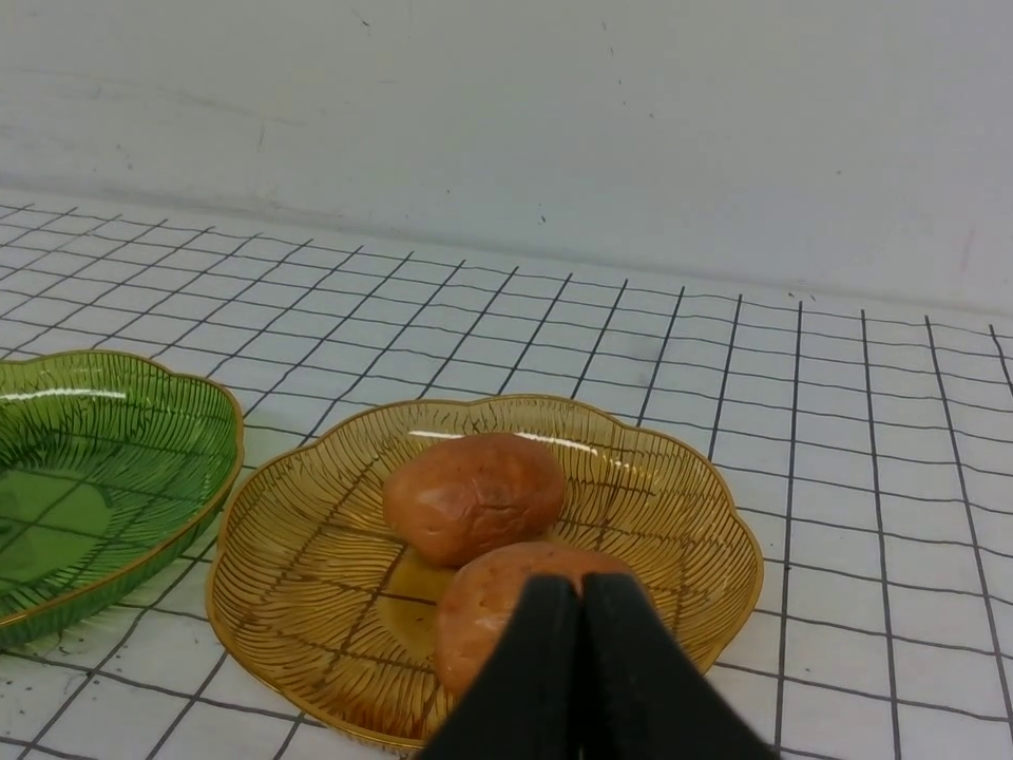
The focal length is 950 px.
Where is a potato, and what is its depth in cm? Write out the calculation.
Pixel: (474, 497)
Edges: (391, 525), (558, 464)
Apparent size = √((558 - 391)² + (525 - 464)²) = 178 px
Real size ≈ 9.0 cm
Distance from the camera = focal length · real size / apparent size = 950 · 9.0 / 178 = 48.0 cm
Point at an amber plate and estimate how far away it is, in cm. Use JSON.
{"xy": [320, 589], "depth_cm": 47.1}
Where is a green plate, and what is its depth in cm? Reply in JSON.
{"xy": [48, 466], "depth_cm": 55.9}
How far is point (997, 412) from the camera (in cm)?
64.3
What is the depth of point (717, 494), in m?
0.49
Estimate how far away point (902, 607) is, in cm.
47.5
